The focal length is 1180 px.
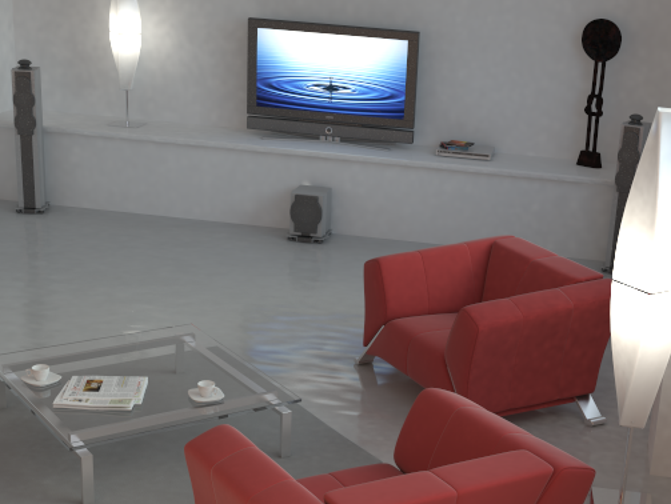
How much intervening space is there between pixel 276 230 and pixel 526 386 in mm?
3980

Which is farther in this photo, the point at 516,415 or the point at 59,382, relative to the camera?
the point at 516,415

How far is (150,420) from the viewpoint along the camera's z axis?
5219 mm

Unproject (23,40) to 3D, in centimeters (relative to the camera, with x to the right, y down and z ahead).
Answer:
(-257, -174, 1026)

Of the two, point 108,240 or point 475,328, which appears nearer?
point 475,328

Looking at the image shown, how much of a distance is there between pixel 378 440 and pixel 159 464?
106cm

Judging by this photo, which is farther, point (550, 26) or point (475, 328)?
point (550, 26)

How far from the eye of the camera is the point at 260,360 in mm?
6744

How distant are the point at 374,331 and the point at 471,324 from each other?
3.25ft

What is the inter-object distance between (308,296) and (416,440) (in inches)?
134

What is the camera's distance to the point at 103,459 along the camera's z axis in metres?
5.47

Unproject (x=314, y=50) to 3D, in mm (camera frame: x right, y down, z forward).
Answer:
(-157, -1578, 9462)

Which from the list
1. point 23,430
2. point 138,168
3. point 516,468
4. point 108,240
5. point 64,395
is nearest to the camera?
point 516,468

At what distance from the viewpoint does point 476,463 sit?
3904mm

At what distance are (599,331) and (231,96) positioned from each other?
4.88 meters

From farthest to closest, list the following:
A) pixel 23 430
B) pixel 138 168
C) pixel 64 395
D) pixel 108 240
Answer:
pixel 138 168, pixel 108 240, pixel 23 430, pixel 64 395

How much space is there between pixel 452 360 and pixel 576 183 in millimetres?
3550

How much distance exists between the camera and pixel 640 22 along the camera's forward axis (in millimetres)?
9056

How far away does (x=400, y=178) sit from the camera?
30.2 feet

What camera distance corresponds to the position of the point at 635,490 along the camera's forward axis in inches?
209

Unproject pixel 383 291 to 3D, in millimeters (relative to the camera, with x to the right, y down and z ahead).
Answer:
(259, 212, 6354)

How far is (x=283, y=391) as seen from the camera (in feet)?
18.3

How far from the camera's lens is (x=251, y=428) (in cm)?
583
